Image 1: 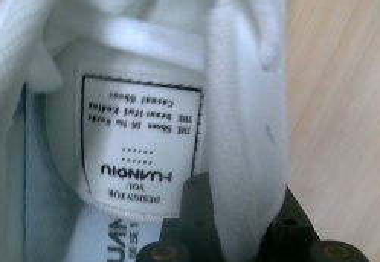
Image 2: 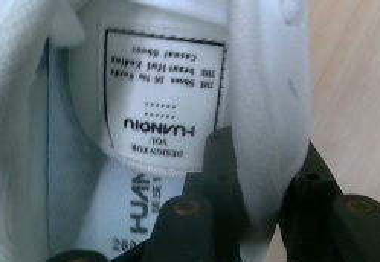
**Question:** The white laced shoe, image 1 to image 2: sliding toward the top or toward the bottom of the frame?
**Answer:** toward the top

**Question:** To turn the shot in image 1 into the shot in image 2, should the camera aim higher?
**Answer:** no

